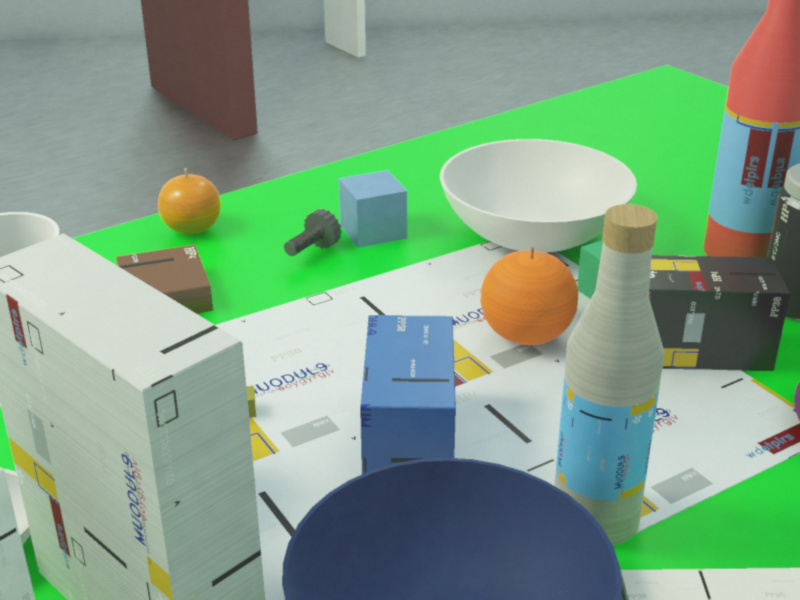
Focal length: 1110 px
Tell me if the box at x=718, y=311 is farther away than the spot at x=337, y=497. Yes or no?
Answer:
Yes
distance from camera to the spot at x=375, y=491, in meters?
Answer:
0.715
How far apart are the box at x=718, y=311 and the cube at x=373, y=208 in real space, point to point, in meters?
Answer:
0.357
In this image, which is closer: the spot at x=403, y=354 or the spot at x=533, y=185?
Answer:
spot at x=403, y=354
